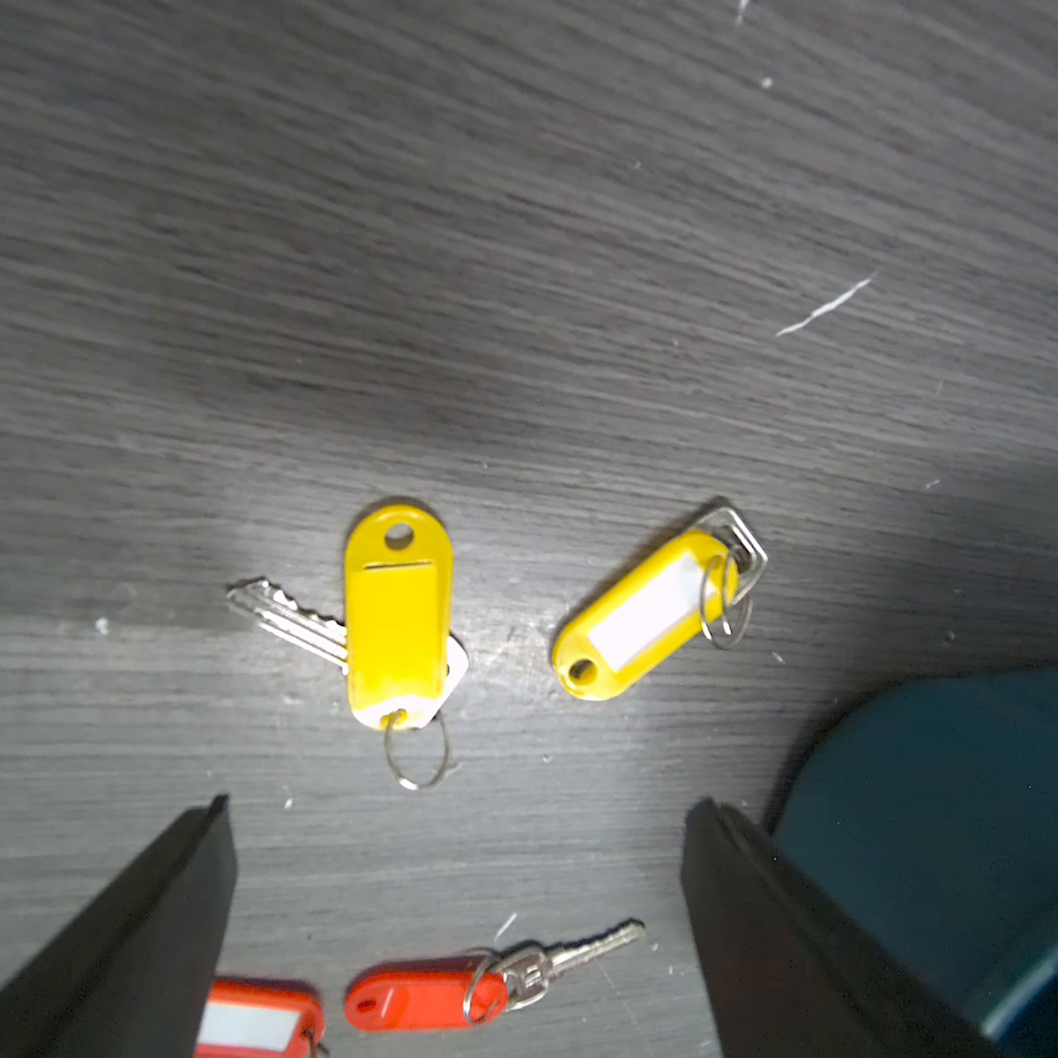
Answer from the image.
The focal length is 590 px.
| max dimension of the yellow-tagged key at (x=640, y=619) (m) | 0.056 |
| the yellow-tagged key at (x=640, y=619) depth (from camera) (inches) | 5.5 |
